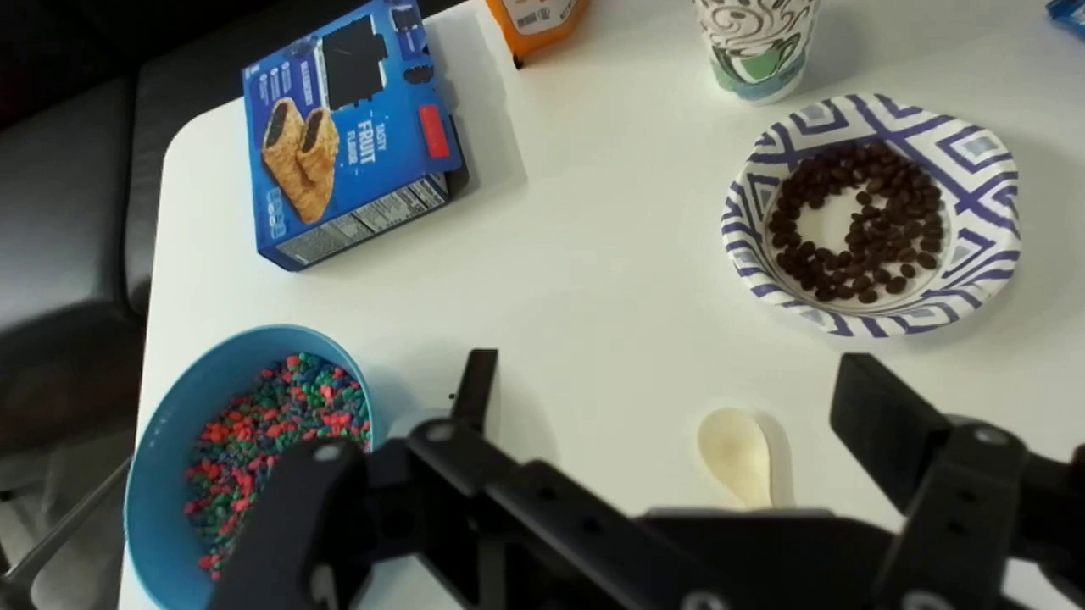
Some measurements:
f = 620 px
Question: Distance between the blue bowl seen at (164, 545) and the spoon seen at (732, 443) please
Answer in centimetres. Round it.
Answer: Around 35 centimetres

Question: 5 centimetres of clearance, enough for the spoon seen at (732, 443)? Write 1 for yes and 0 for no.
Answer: 1

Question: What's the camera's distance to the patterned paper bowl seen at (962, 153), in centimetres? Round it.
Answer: Around 34 centimetres

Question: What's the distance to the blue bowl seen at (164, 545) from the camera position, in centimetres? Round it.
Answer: Around 38 centimetres

